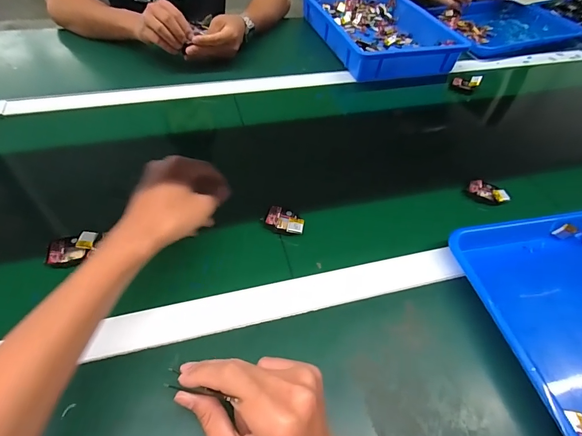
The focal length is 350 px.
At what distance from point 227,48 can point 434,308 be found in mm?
588

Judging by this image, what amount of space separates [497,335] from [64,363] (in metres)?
0.382

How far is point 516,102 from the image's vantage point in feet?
7.443

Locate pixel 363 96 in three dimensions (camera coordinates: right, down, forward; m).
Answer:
(0.149, -0.250, 0.727)

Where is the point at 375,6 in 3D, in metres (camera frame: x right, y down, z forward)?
(0.214, -0.543, 0.902)

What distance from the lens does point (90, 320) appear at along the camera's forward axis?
0.836 ft

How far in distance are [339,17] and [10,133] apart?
0.742 metres

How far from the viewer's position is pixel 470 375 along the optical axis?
0.353 m

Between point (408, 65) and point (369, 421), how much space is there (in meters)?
0.632

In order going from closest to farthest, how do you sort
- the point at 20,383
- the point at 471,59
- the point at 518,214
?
1. the point at 20,383
2. the point at 518,214
3. the point at 471,59

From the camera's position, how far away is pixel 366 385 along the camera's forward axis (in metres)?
0.344

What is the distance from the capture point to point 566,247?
0.466 m

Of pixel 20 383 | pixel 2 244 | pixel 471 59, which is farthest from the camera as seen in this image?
pixel 471 59

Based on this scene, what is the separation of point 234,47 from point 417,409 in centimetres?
66.3

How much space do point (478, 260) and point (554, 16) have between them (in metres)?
0.888

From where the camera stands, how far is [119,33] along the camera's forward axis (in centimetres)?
68.9

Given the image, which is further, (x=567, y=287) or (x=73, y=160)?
(x=73, y=160)

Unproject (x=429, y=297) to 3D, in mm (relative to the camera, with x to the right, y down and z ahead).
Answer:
(156, 90, 406)

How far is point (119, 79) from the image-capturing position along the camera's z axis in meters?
0.812

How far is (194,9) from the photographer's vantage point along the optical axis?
92.4cm

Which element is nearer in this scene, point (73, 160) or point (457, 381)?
point (457, 381)

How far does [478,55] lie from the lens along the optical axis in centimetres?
79.0

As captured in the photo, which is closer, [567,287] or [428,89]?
[567,287]
